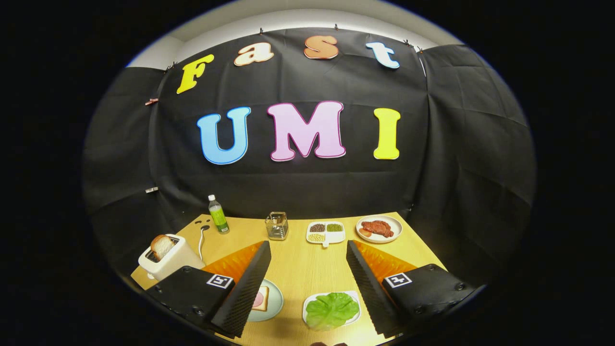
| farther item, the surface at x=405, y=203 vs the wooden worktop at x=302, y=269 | the surface at x=405, y=203 |
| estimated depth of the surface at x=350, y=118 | 0.691 meters |
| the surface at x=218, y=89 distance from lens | 0.616 meters |
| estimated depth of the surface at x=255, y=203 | 0.804 meters |
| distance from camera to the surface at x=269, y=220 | 0.614 meters |
